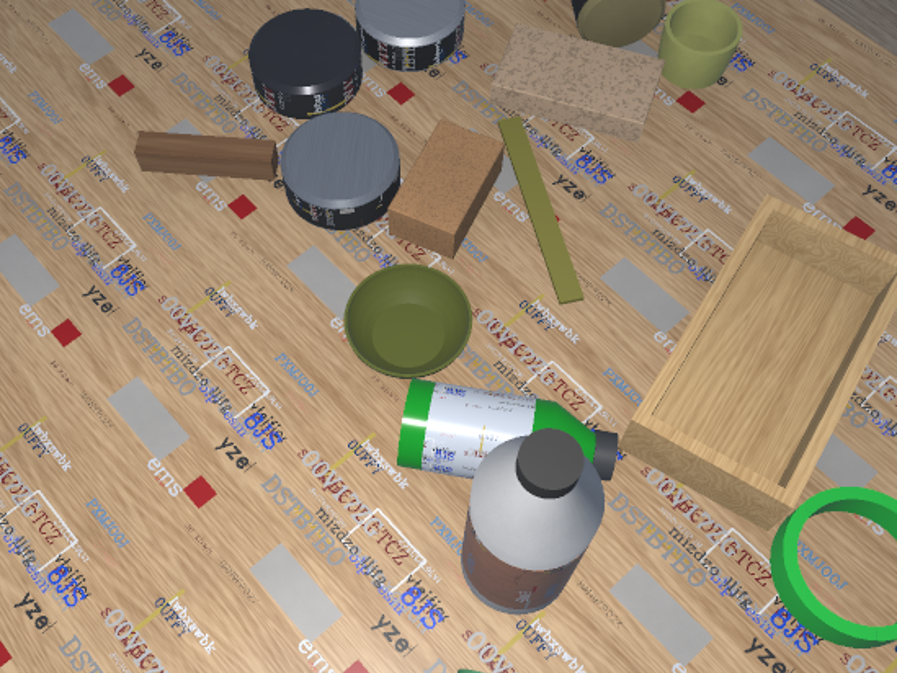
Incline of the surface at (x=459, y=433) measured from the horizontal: 25 degrees
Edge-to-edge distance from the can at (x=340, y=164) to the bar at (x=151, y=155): 0.8 cm
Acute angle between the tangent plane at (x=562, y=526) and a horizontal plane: 60 degrees
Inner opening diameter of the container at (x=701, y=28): 4.9 cm
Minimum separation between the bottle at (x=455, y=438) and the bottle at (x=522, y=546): 0.6 cm
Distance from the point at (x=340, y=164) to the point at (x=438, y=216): 8.1 cm
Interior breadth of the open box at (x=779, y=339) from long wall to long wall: 8.6 cm
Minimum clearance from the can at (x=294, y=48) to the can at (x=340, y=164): 2.0 cm
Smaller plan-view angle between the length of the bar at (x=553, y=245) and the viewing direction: 17 degrees
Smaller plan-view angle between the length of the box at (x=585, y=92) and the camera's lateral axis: 19 degrees
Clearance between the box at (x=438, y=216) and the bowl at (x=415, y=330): 2.6 cm
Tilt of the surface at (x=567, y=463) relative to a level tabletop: 0 degrees
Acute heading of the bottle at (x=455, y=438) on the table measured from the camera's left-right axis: 9 degrees
